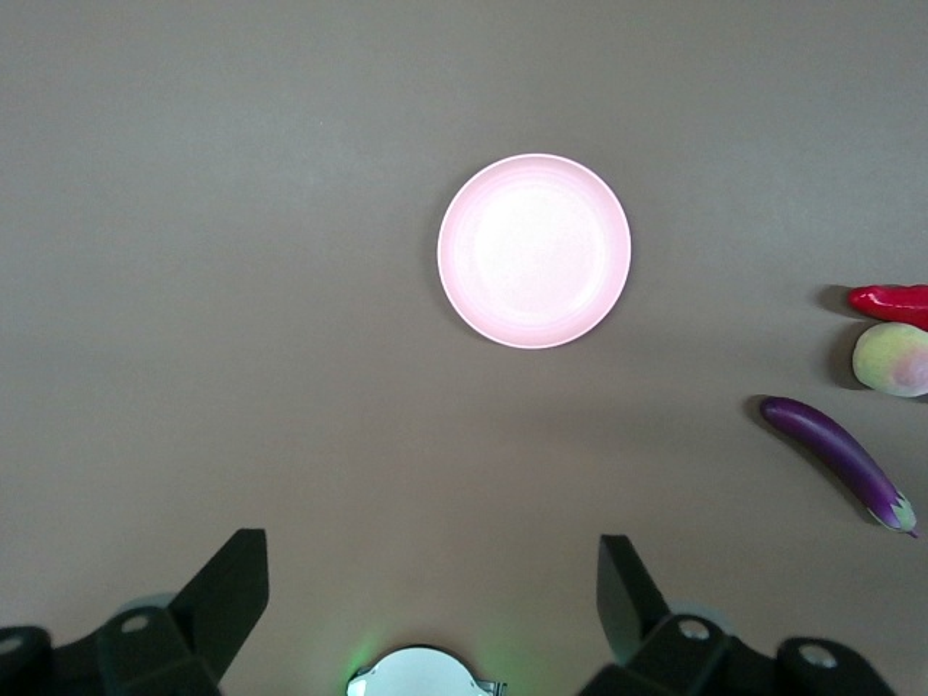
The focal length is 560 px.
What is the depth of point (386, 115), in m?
0.58
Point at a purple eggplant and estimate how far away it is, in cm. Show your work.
Pixel: (841, 457)
Opposite edges: (833, 473), (859, 444)
Apparent span = sqrt((859 - 833)^2 + (473 - 444)^2) = 39 px
True span: about 4.1 cm
Distance = focal length * true span / apparent span = 560 * 4.1 / 39 = 58.9 cm
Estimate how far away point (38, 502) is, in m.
0.68
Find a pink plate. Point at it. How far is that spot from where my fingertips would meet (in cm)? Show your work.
Where the fingertips would meet: pixel (433, 566), depth: about 16.4 cm
Pink plate: pixel (535, 251), depth: about 59.4 cm
Ahead = object depth - fingertip depth = 59.4 - 16.4 = 43.0 cm
Right of the fingertips: about 8.1 cm
Down from the fingertips: about -17.1 cm
Total distance = sqrt(ahead^2 + right^2 + down^2) = sqrt(43.0^2 + 8.1^2 + (-17.1)^2) = 47.0 cm
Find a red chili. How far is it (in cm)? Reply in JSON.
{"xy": [892, 303], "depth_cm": 56.4}
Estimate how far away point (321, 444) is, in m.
0.66
